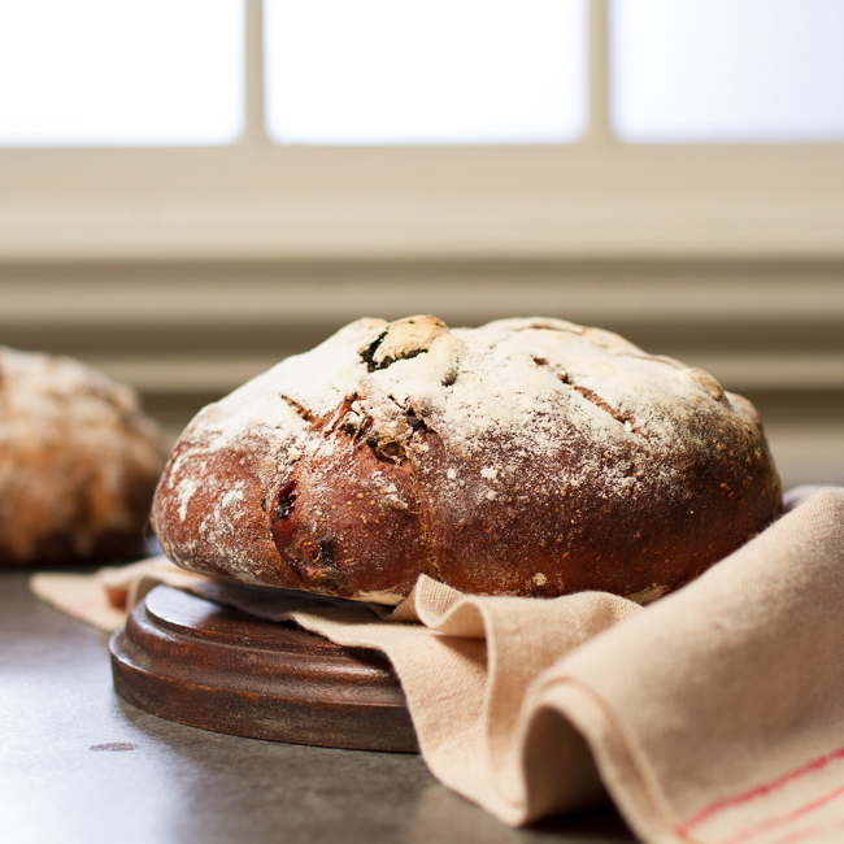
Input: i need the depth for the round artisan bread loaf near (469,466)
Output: 20.4 inches
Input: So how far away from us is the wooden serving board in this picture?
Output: 20.2 inches
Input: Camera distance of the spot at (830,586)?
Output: 19.1 inches
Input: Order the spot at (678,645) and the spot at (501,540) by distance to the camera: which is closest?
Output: the spot at (678,645)
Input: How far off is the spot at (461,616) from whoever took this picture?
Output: 19.2 inches
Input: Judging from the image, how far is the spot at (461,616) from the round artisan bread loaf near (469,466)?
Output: 2.2 inches
